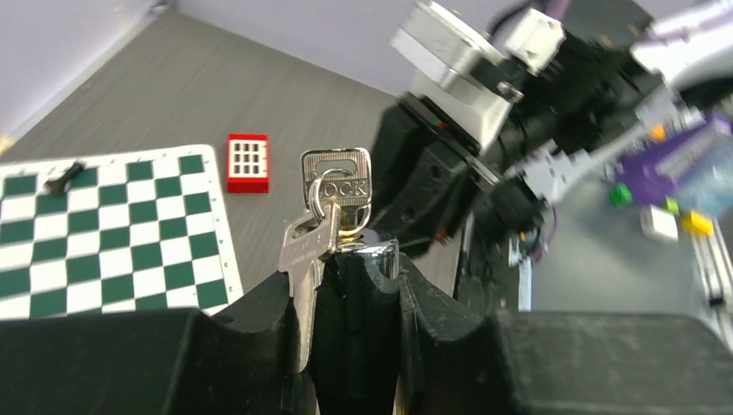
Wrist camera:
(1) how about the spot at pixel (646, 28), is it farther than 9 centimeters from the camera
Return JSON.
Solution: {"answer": true}
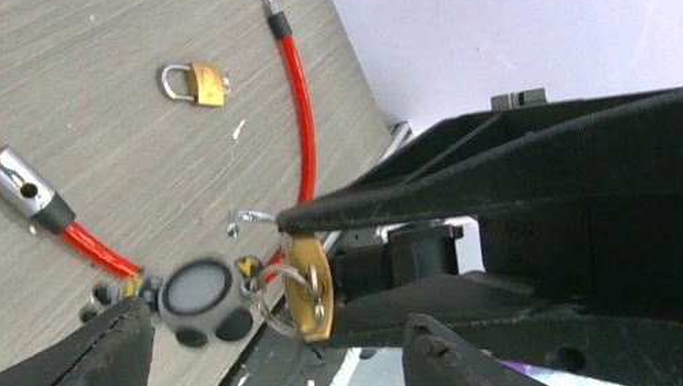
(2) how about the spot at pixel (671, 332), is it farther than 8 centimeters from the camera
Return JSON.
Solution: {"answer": true}
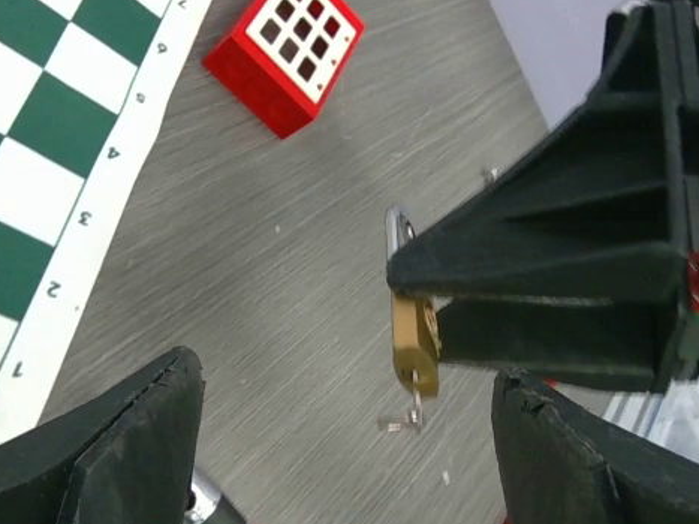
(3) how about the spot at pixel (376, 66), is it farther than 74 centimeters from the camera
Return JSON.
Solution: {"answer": false}
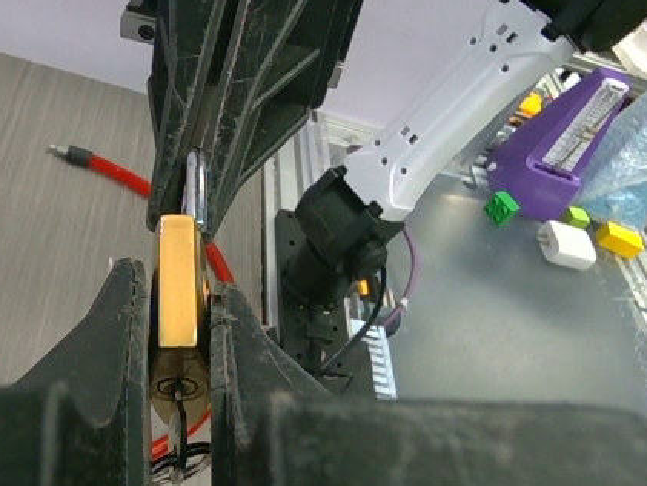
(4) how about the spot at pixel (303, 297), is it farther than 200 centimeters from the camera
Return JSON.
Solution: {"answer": false}
